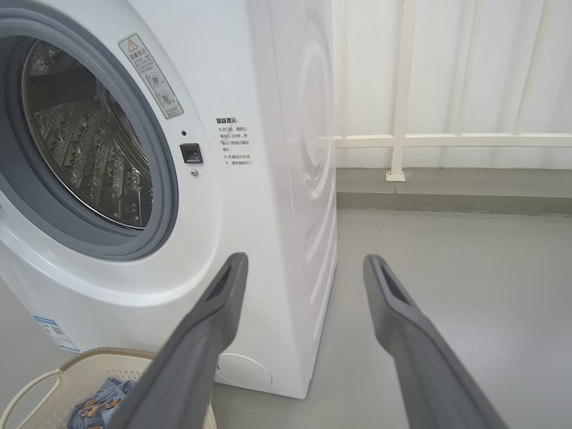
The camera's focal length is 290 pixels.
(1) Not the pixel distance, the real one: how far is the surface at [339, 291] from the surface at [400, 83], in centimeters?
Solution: Straight-line distance, the surface at [339, 291] to the surface at [400, 83]: 69.2 cm.
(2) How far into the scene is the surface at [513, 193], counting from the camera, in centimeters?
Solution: Measured from the camera, the surface at [513, 193] is 91.9 cm away.
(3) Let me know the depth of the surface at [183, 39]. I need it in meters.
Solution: Relative to the camera, the surface at [183, 39] sits at a depth of 0.242 m.
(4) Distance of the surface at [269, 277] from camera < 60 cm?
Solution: Yes.
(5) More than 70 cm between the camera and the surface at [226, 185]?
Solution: No.
